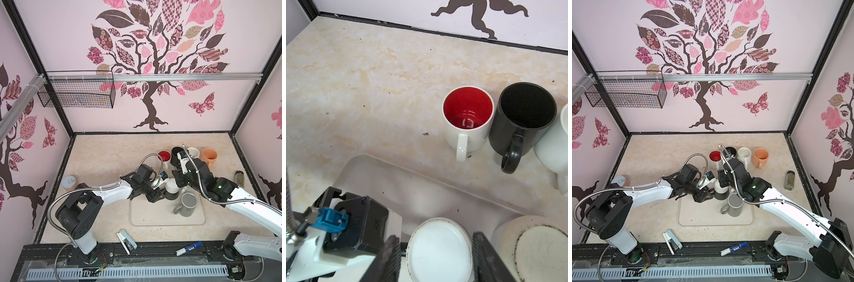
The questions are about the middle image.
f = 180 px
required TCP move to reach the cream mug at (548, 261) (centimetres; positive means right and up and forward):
(11.5, -9.4, 4.7)
